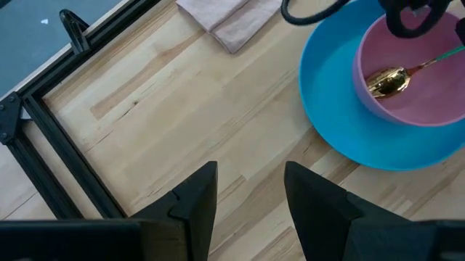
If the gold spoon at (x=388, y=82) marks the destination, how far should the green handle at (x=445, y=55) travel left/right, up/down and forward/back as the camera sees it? 6.1 cm to the left, 3.1 cm down and 1.9 cm forward
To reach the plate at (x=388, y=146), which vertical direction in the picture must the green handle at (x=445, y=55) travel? down
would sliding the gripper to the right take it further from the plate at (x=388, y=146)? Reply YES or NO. NO
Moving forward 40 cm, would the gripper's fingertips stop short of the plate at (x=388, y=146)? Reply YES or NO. NO
